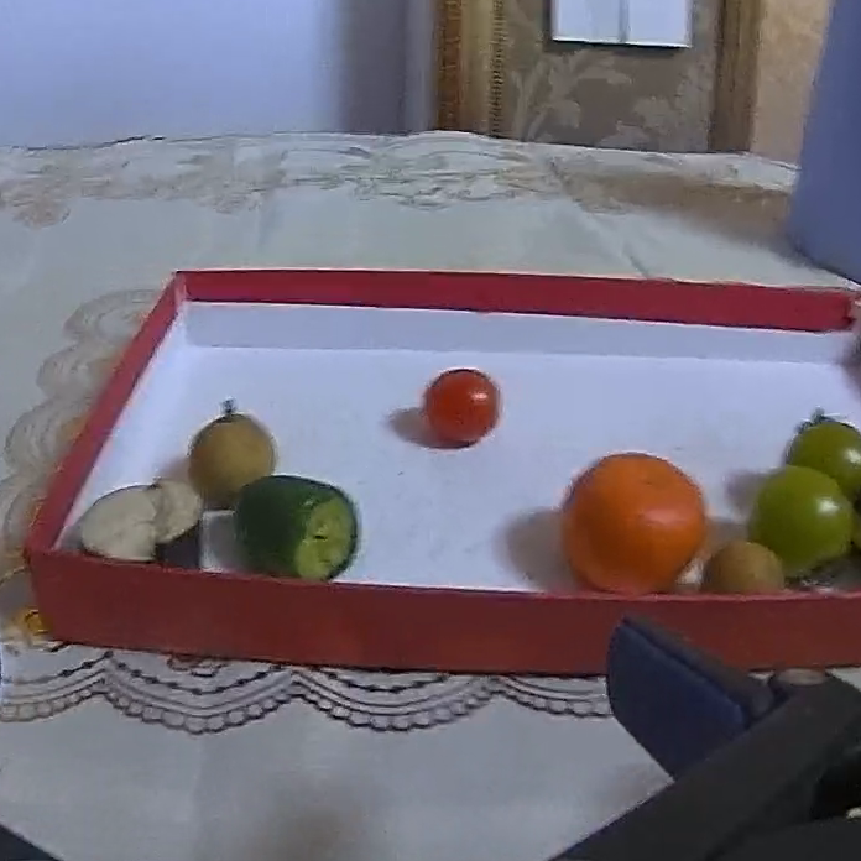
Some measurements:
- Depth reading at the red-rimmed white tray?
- 35.6 cm
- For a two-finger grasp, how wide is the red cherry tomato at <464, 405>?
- 2.6 cm
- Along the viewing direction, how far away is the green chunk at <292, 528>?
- 24.7 cm
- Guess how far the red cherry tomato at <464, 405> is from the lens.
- 31.2 cm
